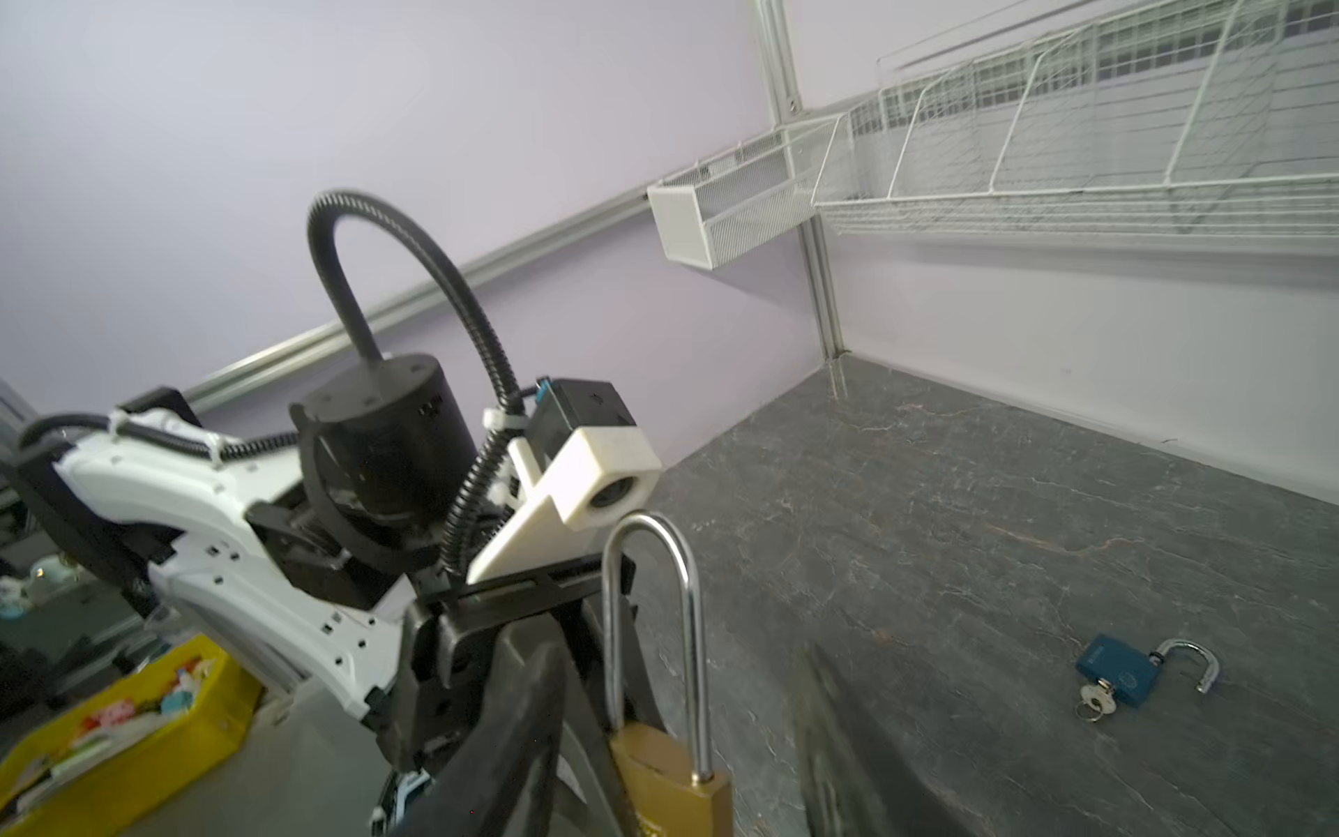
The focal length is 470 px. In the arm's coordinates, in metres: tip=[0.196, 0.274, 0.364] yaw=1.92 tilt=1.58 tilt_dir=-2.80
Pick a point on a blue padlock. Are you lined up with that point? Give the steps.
Blue padlock: pixel (1116, 670)
Going straight down, the gripper lands: below the picture
Offset right in the picture ≈ 0.235 m
Offset up in the picture ≈ 0.164 m
Picture right, in the arm's axes = (cos(yaw), sin(yaw)) = (cos(1.92), sin(1.92)) = (-0.342, 0.940)
Picture up, in the arm's axes = (-sin(yaw), cos(yaw)) = (-0.940, -0.342)
Move = offset right * picture right + offset up * picture up = 0.235 * (-0.342, 0.940) + 0.164 * (-0.940, -0.342) = (-0.235, 0.165) m
Target = tip + move = (0.196, 0.274) + (-0.235, 0.165) = (-0.039, 0.439) m
Distance to move = sqrt((-0.235)^2 + 0.165^2) = 0.287 m
Lined up (within 0.02 m)? 0.287 >= 0.02, so no
